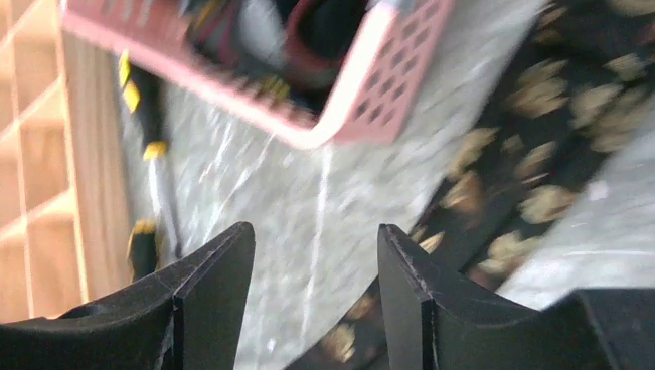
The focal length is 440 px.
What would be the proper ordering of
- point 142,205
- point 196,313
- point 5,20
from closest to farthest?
point 196,313 < point 142,205 < point 5,20

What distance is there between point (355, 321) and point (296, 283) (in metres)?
0.052

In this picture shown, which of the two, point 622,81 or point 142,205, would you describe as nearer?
point 622,81

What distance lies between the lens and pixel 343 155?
280 mm

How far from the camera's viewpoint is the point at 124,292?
3.47 inches

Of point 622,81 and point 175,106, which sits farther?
point 175,106

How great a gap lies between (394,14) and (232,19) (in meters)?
0.097

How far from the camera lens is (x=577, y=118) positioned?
197 millimetres

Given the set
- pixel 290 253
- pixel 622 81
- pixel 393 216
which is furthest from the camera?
pixel 290 253

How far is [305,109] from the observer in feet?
0.710

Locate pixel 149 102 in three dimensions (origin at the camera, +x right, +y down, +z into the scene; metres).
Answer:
(-0.157, -0.073, 0.384)

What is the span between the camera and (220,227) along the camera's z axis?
346 mm

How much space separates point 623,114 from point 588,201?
0.041 m

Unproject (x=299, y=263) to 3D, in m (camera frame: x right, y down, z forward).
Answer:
(-0.019, 0.053, 0.298)

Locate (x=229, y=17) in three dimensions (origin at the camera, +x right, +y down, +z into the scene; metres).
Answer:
(-0.052, -0.089, 0.231)

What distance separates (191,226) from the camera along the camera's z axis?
14.46 inches

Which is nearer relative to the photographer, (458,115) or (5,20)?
(458,115)

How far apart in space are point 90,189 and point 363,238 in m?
0.274

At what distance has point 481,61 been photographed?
0.754 ft

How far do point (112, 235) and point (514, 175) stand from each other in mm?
350

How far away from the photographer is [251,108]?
0.211 m

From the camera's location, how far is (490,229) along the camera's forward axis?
0.214 m

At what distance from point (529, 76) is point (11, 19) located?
56.2 cm
